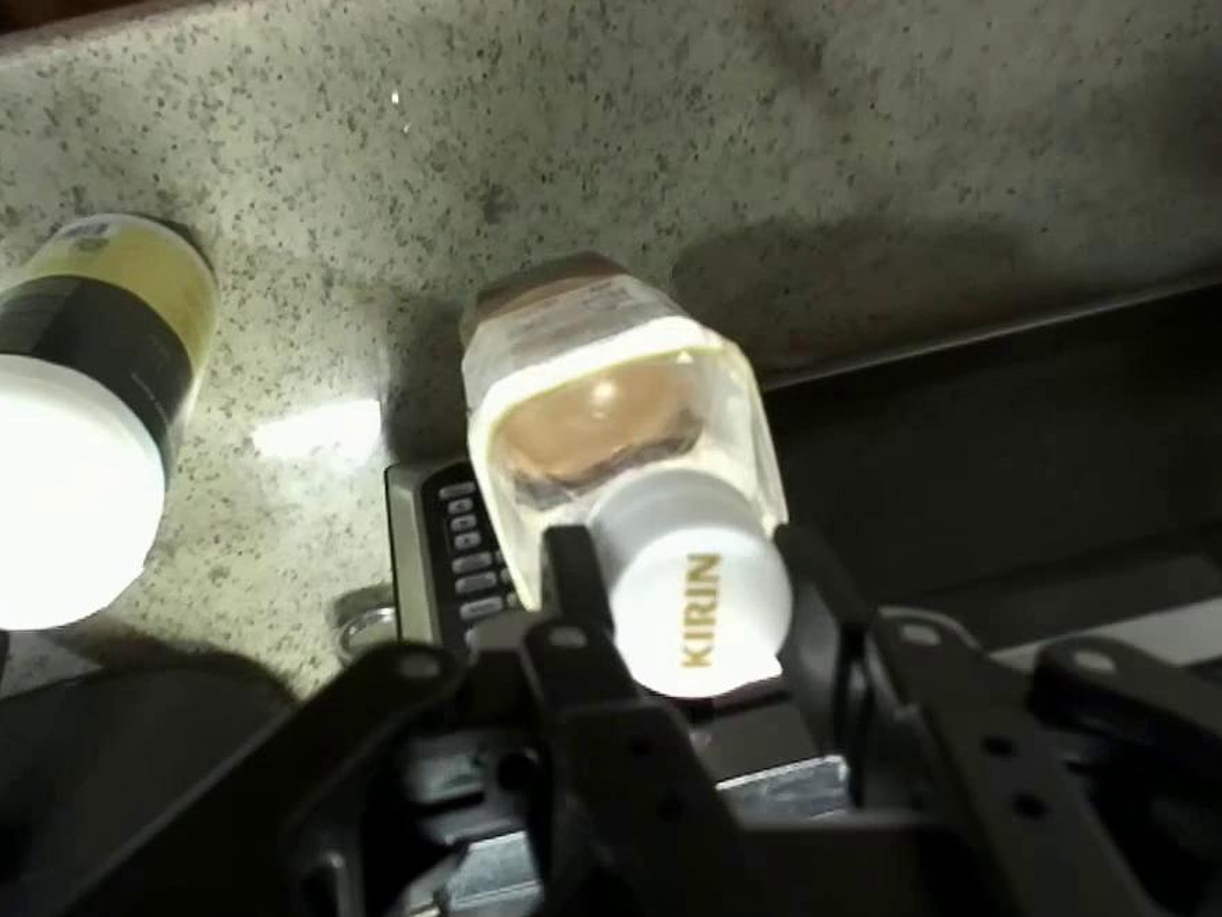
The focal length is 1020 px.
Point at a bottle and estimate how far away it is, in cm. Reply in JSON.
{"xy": [620, 440], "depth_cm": 19.6}
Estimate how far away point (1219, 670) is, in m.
0.313
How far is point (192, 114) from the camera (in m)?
0.456
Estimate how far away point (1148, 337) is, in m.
0.492
